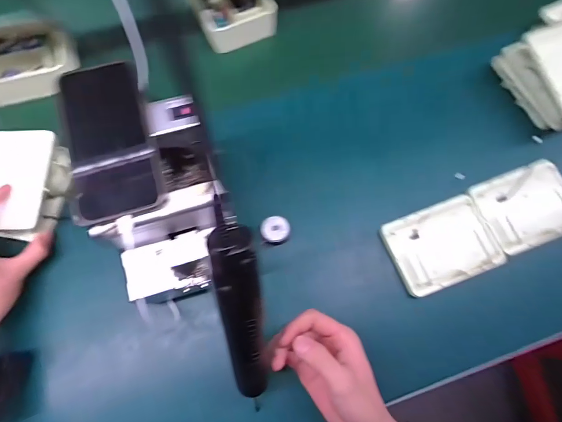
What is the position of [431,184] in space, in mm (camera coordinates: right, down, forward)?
(255, -46, 587)

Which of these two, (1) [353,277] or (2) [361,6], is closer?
(2) [361,6]

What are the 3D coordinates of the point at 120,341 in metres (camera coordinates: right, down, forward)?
(-0.190, 0.154, 0.409)

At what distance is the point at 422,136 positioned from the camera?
1.899 ft

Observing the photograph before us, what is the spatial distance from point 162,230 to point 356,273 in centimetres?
56.5

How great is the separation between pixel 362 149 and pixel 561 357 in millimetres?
761

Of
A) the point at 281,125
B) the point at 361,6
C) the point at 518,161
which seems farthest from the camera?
the point at 361,6

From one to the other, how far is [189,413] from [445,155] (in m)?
0.514

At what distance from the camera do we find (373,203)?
53.5 cm

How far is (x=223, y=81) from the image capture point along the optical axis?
2.082 feet

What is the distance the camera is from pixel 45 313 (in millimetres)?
431

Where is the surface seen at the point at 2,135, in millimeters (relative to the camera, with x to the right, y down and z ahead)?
(-374, -101, 464)

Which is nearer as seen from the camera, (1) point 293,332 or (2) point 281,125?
(1) point 293,332

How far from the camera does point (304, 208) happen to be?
617 millimetres

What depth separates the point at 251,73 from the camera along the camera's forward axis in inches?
24.44

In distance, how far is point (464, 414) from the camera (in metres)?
1.083

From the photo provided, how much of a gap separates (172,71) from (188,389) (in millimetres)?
535

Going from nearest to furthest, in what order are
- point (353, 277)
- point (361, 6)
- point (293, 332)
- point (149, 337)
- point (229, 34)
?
point (293, 332), point (149, 337), point (229, 34), point (361, 6), point (353, 277)

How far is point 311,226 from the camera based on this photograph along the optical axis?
61.8 centimetres

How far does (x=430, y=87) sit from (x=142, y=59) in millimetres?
430

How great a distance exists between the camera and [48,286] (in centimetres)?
43.9

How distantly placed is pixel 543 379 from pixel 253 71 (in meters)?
1.044

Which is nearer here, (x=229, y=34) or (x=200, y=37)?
(x=229, y=34)
